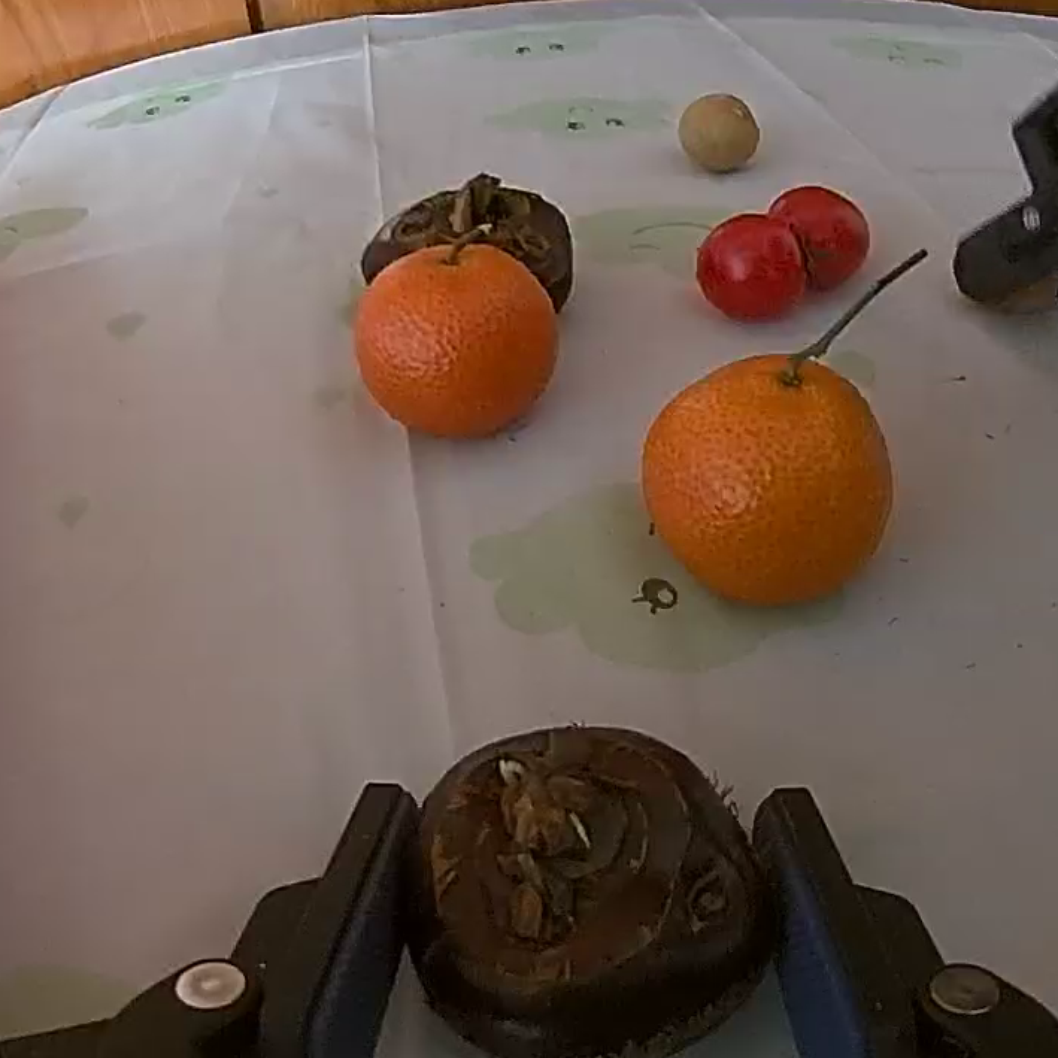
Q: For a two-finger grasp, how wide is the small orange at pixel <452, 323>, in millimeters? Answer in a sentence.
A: The span of the small orange at pixel <452, 323> from edge to edge is 39 mm.
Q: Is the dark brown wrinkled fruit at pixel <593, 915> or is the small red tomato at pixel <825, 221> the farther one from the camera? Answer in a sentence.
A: Comparing how far the dark brown wrinkled fruit at pixel <593, 915> and the small red tomato at pixel <825, 221> are from the camera, the farther is the small red tomato.
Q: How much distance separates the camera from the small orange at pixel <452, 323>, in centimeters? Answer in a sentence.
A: The small orange at pixel <452, 323> is at a depth of 16.2 cm.
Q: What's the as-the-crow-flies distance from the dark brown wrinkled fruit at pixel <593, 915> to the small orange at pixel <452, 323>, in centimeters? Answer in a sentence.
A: The dark brown wrinkled fruit at pixel <593, 915> and the small orange at pixel <452, 323> sit about 10.9 cm from each other.
